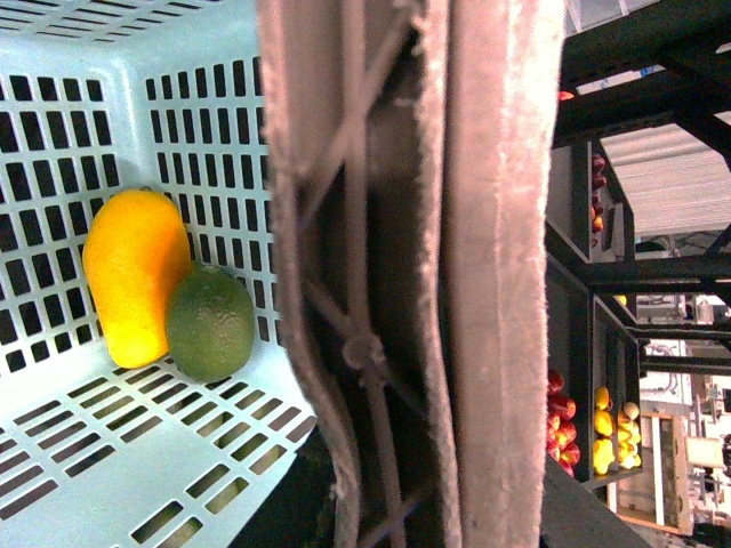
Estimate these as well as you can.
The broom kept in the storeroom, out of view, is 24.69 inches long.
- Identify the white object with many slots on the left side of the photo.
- It is a white plastic basket.
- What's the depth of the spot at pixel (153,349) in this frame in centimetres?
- 30.3 cm
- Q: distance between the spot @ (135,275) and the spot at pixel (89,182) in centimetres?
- 7.1 cm
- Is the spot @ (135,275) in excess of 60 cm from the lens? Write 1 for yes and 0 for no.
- 0
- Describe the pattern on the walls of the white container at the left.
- A grid of rectangular holes.
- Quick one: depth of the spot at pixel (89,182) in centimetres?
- 29.4 cm
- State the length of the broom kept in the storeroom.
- 24.69 inches
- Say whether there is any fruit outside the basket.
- Yes, there is.
